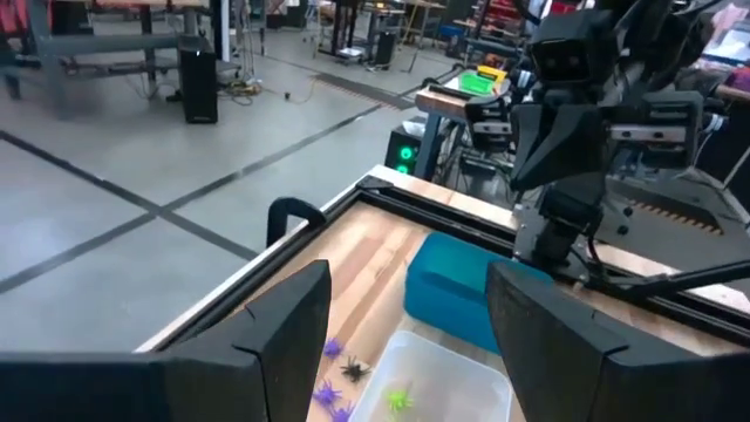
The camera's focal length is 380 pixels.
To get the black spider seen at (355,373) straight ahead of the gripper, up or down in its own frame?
Down.
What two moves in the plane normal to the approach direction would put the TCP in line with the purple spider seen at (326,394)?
6.4 centimetres left / 25.6 centimetres down.
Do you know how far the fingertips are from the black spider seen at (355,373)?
35.0 centimetres.
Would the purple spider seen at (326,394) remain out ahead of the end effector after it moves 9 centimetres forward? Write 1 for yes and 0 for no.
1
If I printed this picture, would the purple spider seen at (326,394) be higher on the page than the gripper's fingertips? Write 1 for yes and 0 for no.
0.
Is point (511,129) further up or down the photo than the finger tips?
Up.
